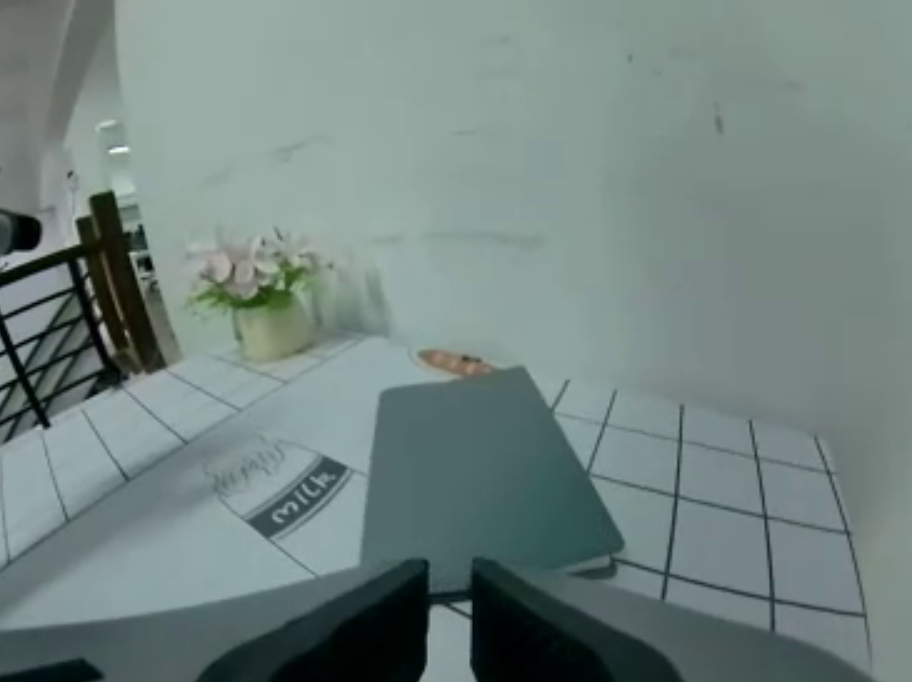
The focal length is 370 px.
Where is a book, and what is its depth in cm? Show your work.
Location: (475, 470)
Edges: (364, 508), (575, 453)
Span in the image = sqrt((575 - 364)^2 + (508 - 453)^2) = 218 px
Physical span: about 17.2 cm
Depth = focal length * physical span / span in the image = 370 * 17.2 / 218 = 29.2 cm
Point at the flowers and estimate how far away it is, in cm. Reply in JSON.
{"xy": [251, 273], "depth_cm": 42.4}
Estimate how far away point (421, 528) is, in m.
0.243
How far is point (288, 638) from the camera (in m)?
0.062
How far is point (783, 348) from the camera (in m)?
0.281
